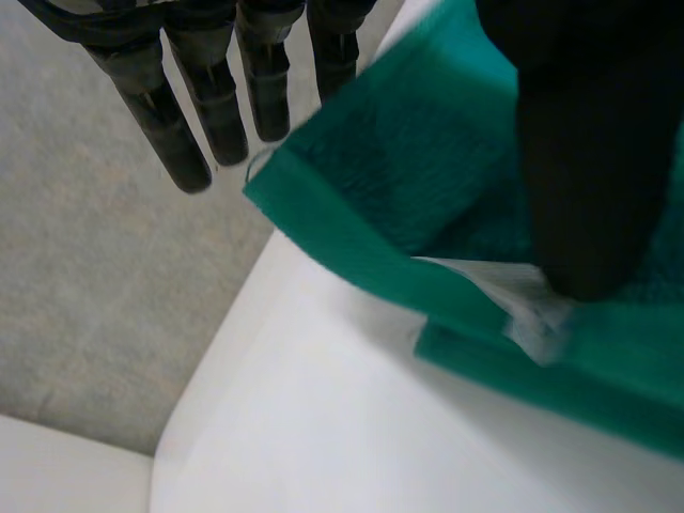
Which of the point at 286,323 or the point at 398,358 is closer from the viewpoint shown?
the point at 398,358

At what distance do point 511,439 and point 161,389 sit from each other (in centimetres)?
50.1

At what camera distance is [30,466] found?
410 millimetres

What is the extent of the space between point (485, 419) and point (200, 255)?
448 millimetres

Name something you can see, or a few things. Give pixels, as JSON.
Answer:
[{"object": "small white label", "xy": [529, 310]}]

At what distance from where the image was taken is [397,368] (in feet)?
0.632

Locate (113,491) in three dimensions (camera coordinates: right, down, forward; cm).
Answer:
(-23.7, 23.9, 43.0)

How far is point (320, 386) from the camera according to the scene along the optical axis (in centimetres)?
24.4

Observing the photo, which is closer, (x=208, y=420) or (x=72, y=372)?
(x=208, y=420)

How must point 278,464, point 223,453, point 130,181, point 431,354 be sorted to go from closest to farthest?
point 431,354, point 278,464, point 223,453, point 130,181

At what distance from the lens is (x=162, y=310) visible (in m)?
0.515

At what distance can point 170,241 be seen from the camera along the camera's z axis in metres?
0.507

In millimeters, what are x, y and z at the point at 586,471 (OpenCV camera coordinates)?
(63, 55, 107)

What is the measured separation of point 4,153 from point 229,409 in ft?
1.181

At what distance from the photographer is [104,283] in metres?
0.487

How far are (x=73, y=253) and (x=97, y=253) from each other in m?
0.025

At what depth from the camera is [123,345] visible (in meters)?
0.505

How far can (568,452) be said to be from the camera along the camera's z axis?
11.3cm
